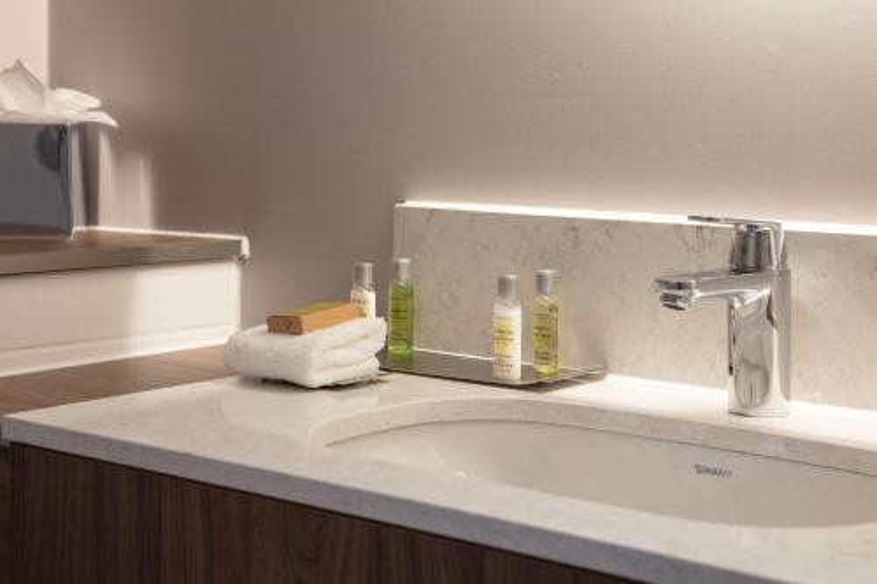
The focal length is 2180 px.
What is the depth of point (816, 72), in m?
1.871
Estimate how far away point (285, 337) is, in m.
1.916
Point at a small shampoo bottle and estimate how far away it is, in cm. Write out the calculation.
Position in the image: (507, 330)
Opposite edges: (506, 379), (507, 274)
Size in pixels = √((507 - 506)² + (379 - 274)²) = 105 px
Actual size ≈ 9.5 cm
Depth = focal length · actual size / size in pixels = 2180 · 9.5 / 105 = 197.2 cm
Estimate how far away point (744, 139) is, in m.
1.916
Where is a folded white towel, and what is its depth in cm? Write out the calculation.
Position in the image: (309, 353)
Opposite edges: (225, 358), (383, 346)
Size in pixels = √((383 - 225)² + (358 - 346)²) = 158 px
Actual size ≈ 13.8 cm
Depth = focal length · actual size / size in pixels = 2180 · 13.8 / 158 = 190.4 cm
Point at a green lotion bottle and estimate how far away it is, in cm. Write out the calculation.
Position in the image: (546, 325)
Opposite edges: (546, 270), (546, 374)
Size in pixels = 374 - 270 = 104 px
Actual size ≈ 9.4 cm
Depth = focal length · actual size / size in pixels = 2180 · 9.4 / 104 = 197.0 cm
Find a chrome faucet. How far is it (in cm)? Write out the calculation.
Position in the image: (748, 314)
Opposite edges: (730, 220), (765, 414)
Size in pixels = √((765 - 730)² + (414 - 220)²) = 197 px
Actual size ≈ 16.7 cm
Depth = focal length · actual size / size in pixels = 2180 · 16.7 / 197 = 184.8 cm
